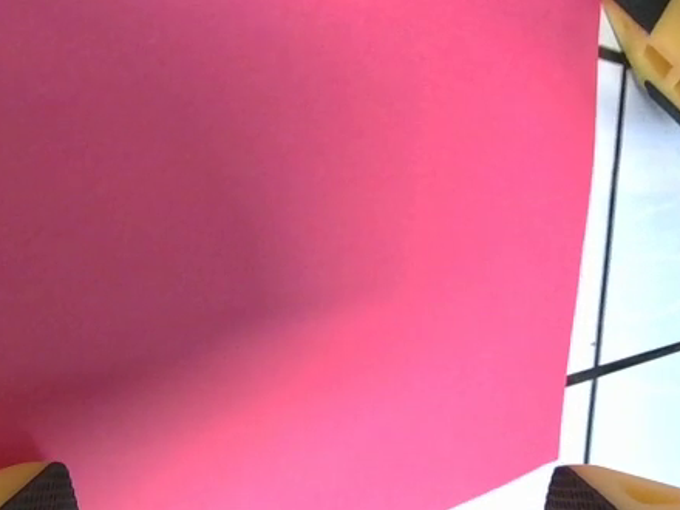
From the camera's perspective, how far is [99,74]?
0.093 metres

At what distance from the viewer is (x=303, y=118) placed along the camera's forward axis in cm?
11.9

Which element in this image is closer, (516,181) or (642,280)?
(516,181)

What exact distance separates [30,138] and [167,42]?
2.8 cm

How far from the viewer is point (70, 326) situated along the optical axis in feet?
0.308

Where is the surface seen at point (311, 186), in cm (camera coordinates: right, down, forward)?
(-0.6, -1.4, 12.2)

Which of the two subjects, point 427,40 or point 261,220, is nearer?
point 261,220

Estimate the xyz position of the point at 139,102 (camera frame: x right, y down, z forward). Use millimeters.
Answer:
(-32, -25, 97)

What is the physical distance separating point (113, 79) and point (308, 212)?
44mm

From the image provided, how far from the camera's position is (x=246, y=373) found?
0.383 ft

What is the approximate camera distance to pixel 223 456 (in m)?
0.115

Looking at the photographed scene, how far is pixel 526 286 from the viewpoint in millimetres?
174

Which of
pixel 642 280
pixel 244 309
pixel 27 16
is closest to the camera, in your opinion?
pixel 27 16

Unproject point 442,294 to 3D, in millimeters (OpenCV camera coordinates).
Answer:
(25, 10, 151)

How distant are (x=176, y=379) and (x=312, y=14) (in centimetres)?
7.3

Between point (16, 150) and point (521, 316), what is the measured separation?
13.6 centimetres

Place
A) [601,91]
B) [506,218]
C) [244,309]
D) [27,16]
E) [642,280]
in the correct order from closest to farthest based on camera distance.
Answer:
[27,16] < [244,309] < [506,218] < [601,91] < [642,280]

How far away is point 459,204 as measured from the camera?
152 mm

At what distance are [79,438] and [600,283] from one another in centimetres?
16.5

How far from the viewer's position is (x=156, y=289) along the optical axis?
103 millimetres

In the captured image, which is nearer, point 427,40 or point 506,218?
point 427,40

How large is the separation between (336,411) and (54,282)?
67 millimetres

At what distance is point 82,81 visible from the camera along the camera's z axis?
91 millimetres
